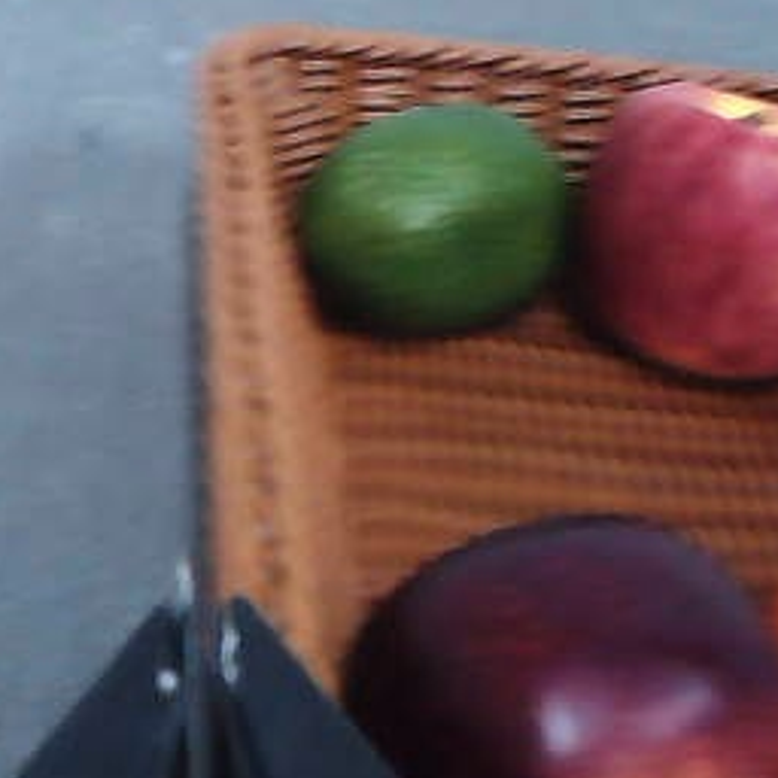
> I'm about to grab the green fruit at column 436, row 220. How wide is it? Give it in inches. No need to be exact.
Probably around 3 inches.
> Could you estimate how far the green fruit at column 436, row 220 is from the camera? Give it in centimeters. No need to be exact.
Maybe 33 centimeters.
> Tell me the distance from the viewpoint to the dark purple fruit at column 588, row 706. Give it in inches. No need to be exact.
Depth: 8 inches.
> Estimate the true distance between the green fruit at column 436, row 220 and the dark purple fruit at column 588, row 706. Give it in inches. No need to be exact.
6 inches
